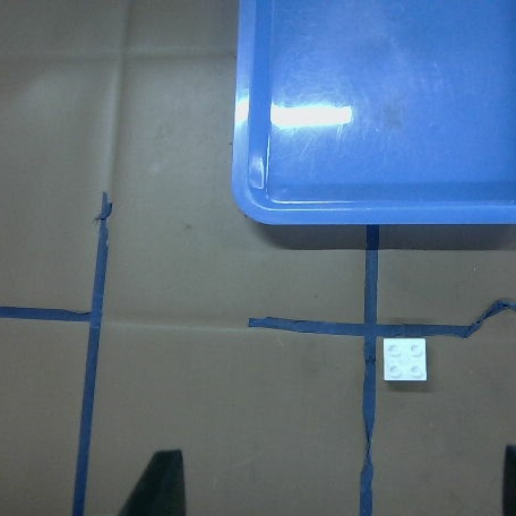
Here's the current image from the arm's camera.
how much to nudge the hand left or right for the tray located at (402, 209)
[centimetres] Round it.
right: 6 cm
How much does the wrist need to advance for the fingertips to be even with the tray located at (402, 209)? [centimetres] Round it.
approximately 25 cm
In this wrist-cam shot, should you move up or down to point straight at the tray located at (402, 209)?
up
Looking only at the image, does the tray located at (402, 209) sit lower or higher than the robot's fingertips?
higher
